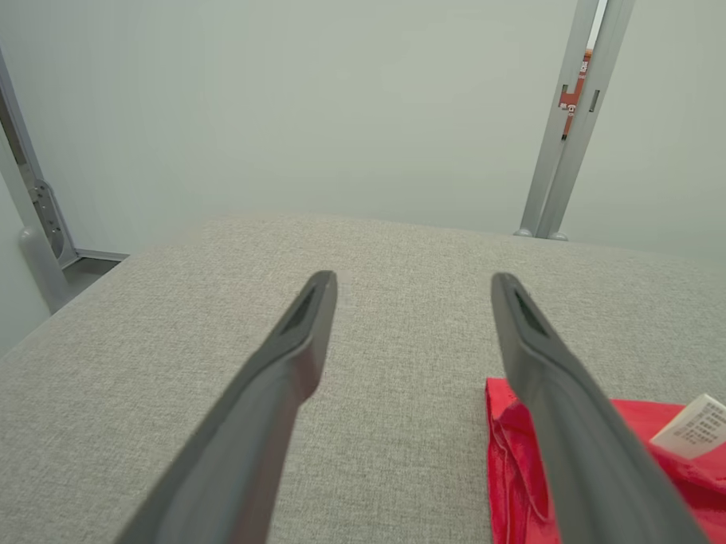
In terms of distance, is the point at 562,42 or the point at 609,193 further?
the point at 609,193

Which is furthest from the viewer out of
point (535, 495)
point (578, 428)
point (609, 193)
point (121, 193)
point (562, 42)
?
point (121, 193)

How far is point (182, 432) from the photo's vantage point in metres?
0.222

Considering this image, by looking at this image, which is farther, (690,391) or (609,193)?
(609,193)

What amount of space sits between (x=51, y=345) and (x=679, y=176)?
88.4cm

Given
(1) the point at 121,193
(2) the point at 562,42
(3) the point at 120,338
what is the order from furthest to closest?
(1) the point at 121,193
(2) the point at 562,42
(3) the point at 120,338

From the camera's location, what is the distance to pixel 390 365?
0.255 metres

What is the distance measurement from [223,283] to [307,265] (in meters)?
0.071

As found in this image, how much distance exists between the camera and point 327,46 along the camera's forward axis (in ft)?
2.066

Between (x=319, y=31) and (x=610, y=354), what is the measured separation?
24.63 inches

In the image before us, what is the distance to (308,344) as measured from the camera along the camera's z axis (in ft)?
0.274

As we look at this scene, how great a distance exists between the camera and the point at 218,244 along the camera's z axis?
1.318 feet

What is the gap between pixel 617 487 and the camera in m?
0.052

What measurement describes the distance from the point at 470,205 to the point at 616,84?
1.012ft

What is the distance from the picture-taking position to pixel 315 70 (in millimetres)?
654

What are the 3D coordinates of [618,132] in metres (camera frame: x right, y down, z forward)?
(0.439, -0.240, 0.612)

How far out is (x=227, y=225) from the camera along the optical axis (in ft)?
1.461

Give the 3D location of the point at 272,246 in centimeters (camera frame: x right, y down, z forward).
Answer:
(-8.7, -2.6, 39.4)

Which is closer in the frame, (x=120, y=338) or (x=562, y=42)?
(x=120, y=338)

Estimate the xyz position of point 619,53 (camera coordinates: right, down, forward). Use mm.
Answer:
(401, -343, 551)

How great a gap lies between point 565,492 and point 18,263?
839 mm

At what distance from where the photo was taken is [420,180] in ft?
2.378

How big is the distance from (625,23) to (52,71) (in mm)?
989
